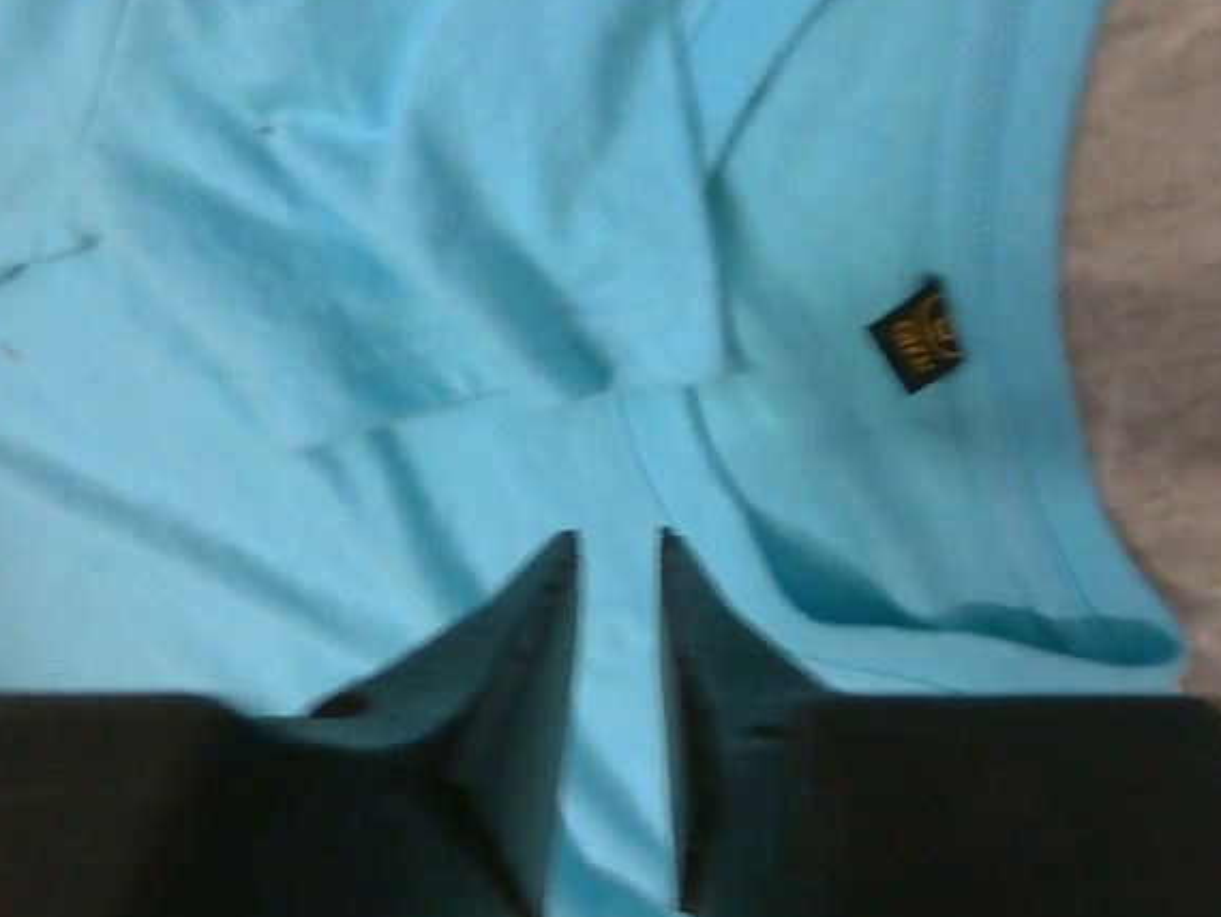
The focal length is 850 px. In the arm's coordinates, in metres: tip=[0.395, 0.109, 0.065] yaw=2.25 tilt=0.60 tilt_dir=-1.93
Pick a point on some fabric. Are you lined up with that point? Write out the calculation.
Fabric: pixel (142, 538)
Spot straight below the gripper: (701, 451)
Error right in the picture ≈ -0.182 m
Error up in the picture ≈ -0.051 m
Picture right, in the arm's axes = (cos(yaw), sin(yaw)) = (cos(2.25), sin(2.25)) = (-0.628, 0.778)
Picture up, in the arm's axes = (-sin(yaw), cos(yaw)) = (-0.778, -0.628)
Move = error right · picture right + error up · picture up = -0.182 · (-0.628, 0.778) + (-0.051) · (-0.778, -0.628) = (0.154, -0.110) m
Goal = tip + move = (0.395, 0.109) + (0.154, -0.110) = (0.549, -0.001) m
Distance to move = √(0.154² + (-0.110)²) = 0.189 m
Lined up (within 0.02 m)? 0.189 ≥ 0.02, so no
